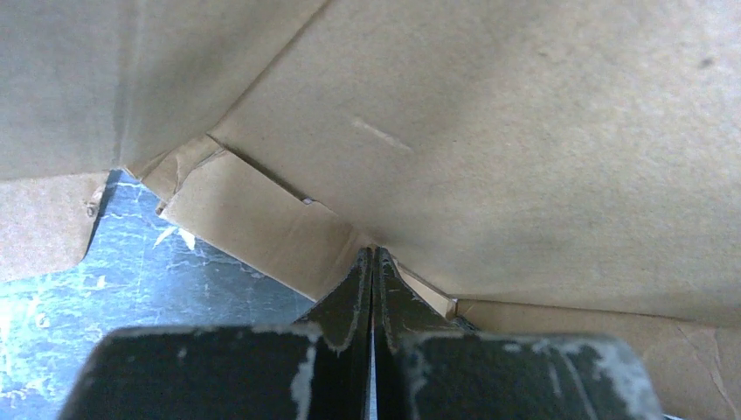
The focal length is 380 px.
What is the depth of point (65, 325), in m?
0.105
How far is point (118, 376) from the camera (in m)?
0.031
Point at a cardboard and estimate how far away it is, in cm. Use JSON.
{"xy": [50, 206], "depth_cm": 10.3}
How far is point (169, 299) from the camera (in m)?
0.119
